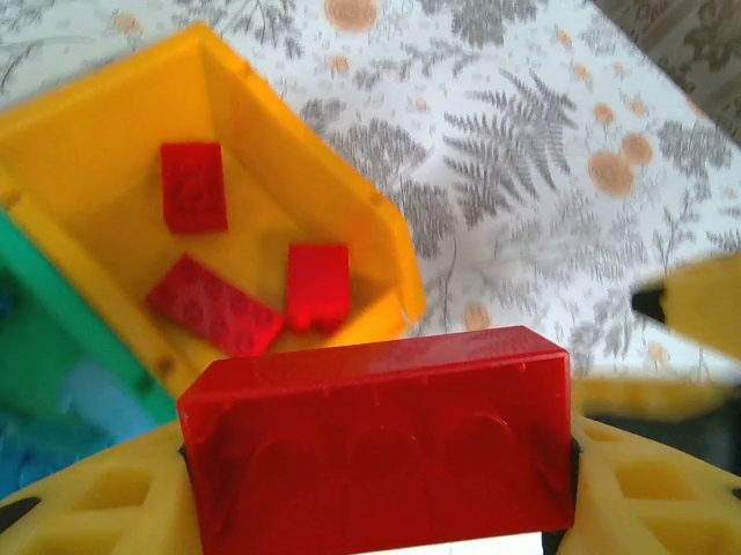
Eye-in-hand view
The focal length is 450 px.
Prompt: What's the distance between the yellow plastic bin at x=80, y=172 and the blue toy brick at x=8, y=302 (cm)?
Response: 7.4

